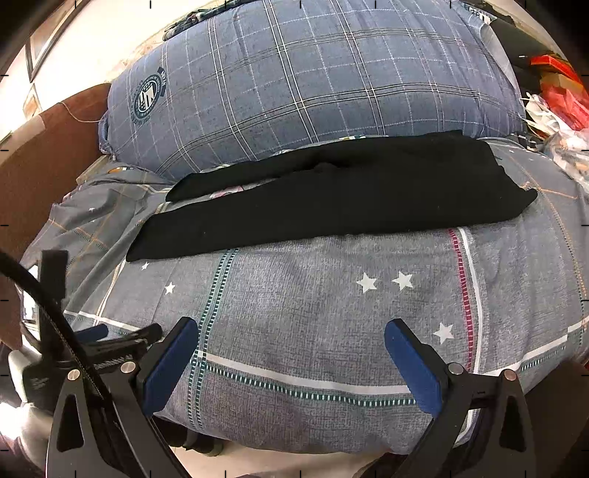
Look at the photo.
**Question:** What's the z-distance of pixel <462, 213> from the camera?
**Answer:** roughly 18.1 centimetres

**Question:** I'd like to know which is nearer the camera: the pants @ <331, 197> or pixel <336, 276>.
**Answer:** pixel <336, 276>

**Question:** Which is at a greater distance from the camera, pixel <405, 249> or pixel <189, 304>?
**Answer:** pixel <189, 304>

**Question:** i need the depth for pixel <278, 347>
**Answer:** roughly 17.0 centimetres

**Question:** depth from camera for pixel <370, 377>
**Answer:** roughly 13.8 centimetres

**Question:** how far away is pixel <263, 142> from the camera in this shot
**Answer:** roughly 47.7 centimetres

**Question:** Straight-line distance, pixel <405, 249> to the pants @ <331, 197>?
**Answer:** roughly 9.9 centimetres

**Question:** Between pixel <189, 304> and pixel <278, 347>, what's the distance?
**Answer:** roughly 11.1 centimetres

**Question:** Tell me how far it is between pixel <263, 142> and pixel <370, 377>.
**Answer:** roughly 49.9 centimetres

